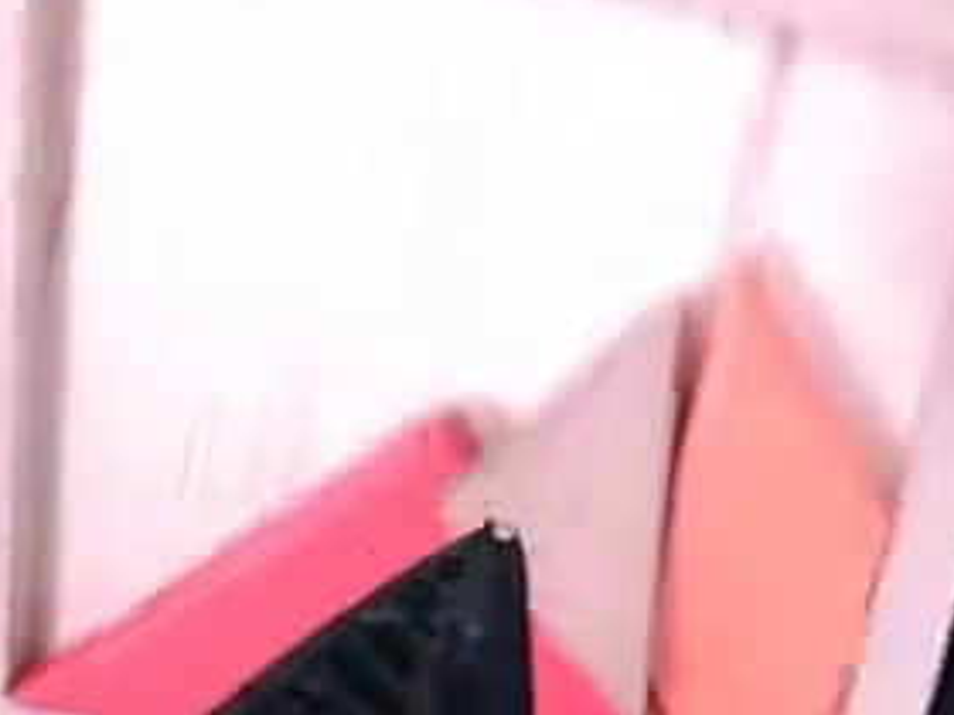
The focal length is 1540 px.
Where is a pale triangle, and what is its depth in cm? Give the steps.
Pixel: (574, 478)
Endpoints: (448, 493), (661, 513)
Apparent size = √((661 − 448)² + (513 − 493)²) = 214 px
Actual size ≈ 2.6 cm
Depth = focal length × actual size / apparent size = 1540 × 2.6 / 214 = 18.7 cm
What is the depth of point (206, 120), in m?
0.173
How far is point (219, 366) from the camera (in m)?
0.184
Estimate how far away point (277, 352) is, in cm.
18.3
